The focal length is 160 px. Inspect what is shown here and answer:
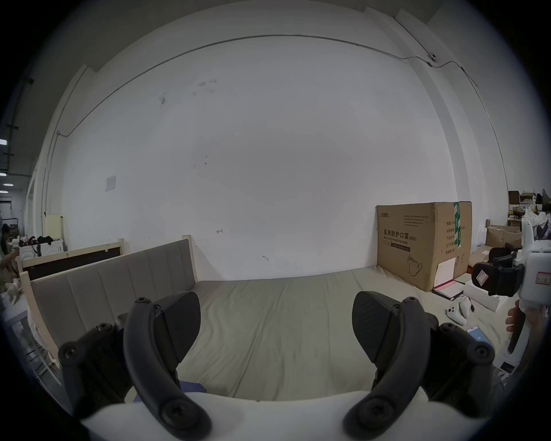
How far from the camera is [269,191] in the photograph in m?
1.183

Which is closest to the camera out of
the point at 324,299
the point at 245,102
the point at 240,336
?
the point at 240,336

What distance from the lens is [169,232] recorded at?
3.922ft

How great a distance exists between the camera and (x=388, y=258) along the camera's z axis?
3.377ft

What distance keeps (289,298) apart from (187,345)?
88.4cm

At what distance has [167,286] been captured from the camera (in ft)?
2.550

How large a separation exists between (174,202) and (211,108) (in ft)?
2.937

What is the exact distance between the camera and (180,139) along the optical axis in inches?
45.93

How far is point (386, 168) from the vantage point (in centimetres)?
116.7

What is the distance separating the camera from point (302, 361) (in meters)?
0.392

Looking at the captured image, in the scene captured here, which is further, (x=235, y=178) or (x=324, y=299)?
(x=235, y=178)

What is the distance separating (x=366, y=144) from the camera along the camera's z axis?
1158 millimetres

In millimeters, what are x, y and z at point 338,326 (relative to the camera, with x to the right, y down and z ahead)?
(257, 433, 551)

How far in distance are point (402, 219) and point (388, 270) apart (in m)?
0.415

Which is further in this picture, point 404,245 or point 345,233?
point 345,233

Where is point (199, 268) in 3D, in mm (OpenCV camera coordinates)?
(-621, 381, 1202)

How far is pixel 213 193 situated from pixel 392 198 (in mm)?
1486

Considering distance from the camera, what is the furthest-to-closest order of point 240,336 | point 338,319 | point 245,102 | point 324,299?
point 245,102 > point 324,299 > point 338,319 > point 240,336

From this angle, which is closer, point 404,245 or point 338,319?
point 338,319

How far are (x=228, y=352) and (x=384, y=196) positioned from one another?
148.0 cm

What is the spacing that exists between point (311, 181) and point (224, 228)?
0.738 metres

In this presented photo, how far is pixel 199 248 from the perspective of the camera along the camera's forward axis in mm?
1198

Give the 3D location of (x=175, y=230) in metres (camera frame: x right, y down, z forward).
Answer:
(-0.835, 0.077, 1.194)
